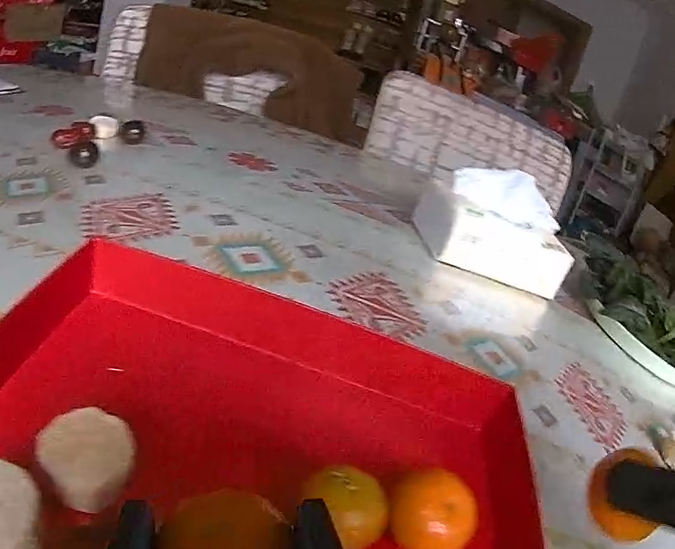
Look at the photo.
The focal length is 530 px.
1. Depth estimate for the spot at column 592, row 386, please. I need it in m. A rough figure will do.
Close to 0.39 meters.
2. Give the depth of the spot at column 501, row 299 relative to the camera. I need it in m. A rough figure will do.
It's 0.46 meters away.
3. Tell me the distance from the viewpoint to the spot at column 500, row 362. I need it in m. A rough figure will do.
Somewhere near 0.36 meters.
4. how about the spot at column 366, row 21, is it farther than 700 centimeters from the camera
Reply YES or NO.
NO
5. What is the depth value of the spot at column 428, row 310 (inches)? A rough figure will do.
The camera is 15 inches from the spot at column 428, row 310.
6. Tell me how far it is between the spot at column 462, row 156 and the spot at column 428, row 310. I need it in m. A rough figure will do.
Best guess: 0.66 meters.
